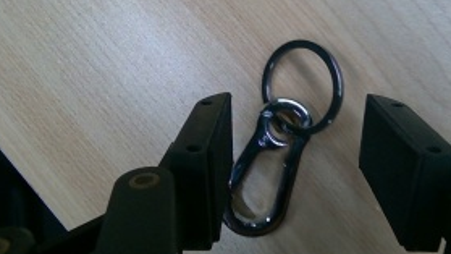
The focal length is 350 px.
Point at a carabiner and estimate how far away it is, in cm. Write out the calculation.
Location: (264, 141)
Edge pixels: (245, 236), (288, 98)
Apparent size = sqrt((288 - 245)**2 + (236 - 98)**2) = 145 px
Real size ~ 4.9 cm
Distance from the camera = focal length * real size / apparent size = 350 * 4.9 / 145 = 11.8 cm
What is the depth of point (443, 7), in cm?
11.1
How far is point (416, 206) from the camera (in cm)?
7.4
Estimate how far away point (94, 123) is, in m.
0.13
